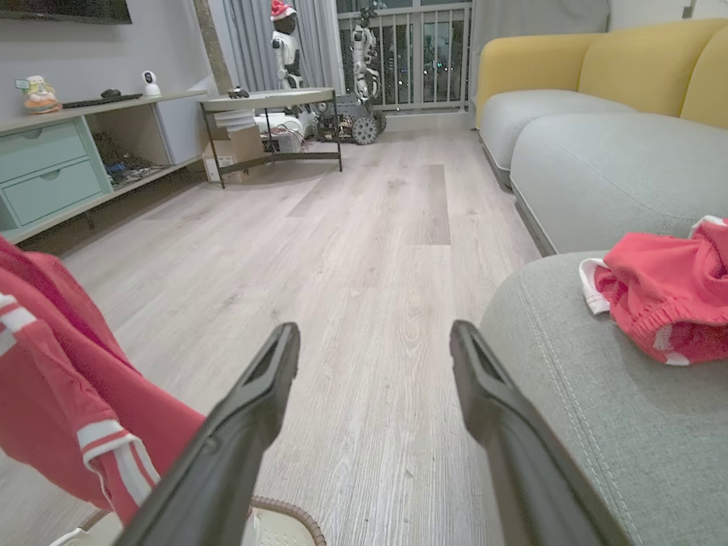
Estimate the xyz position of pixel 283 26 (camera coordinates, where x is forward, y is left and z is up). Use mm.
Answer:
(3053, 646, 1976)

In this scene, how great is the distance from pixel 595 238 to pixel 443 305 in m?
0.413

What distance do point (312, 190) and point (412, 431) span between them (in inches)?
66.21

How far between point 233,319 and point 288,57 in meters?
2.831

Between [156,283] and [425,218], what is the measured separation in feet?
3.482

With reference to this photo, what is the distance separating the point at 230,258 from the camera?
143.8 cm

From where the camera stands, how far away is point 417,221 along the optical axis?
5.306 ft

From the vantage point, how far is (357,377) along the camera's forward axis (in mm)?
835

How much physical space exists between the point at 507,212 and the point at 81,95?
2205mm

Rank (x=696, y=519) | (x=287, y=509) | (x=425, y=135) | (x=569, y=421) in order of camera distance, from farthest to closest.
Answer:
(x=425, y=135)
(x=287, y=509)
(x=569, y=421)
(x=696, y=519)

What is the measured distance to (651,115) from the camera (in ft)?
4.276

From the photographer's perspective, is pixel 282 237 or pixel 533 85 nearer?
pixel 282 237

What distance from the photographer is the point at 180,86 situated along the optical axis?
2.688m

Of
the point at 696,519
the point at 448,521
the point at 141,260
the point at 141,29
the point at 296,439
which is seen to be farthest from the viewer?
the point at 141,29

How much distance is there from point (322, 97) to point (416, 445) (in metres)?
1.969

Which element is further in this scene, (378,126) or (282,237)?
(378,126)

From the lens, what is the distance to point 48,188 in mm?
1455

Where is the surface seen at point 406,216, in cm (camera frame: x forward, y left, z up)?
(168.0, -18.8, 24.6)

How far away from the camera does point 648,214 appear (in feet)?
2.111

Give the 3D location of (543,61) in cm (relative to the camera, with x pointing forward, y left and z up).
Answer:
(252.5, -121.1, 142.4)

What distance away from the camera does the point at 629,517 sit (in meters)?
0.225

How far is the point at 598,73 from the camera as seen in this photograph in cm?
219.5

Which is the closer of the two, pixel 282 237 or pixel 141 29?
pixel 282 237
